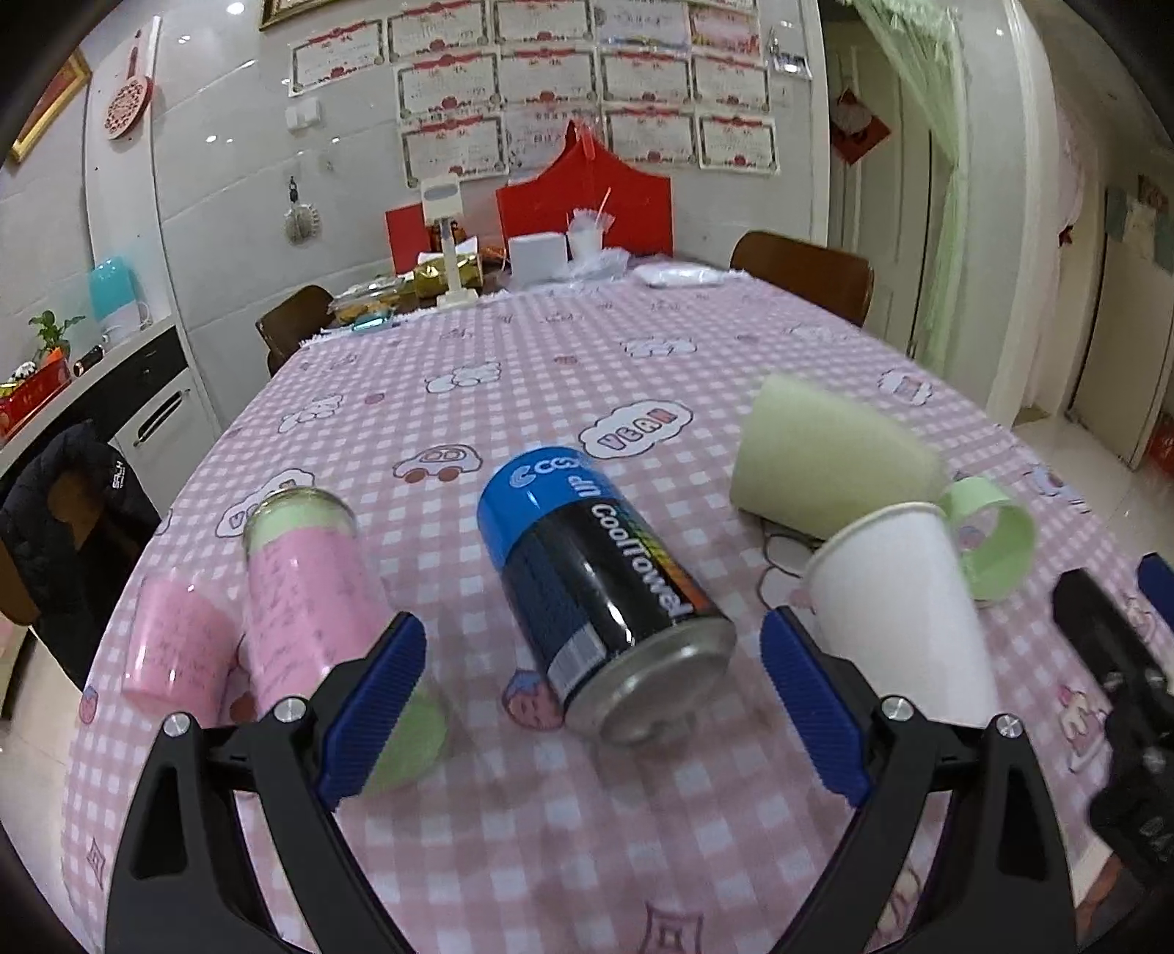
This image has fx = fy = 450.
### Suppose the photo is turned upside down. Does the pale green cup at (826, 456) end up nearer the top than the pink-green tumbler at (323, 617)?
no

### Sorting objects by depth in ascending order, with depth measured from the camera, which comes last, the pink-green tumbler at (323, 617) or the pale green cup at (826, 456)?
the pale green cup

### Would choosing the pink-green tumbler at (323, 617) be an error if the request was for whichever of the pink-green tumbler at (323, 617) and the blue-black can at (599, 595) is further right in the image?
yes

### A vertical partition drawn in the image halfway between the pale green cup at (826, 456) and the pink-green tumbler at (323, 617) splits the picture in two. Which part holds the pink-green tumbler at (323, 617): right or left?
left

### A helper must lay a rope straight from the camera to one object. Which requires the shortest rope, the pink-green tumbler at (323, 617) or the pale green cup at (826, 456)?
the pink-green tumbler

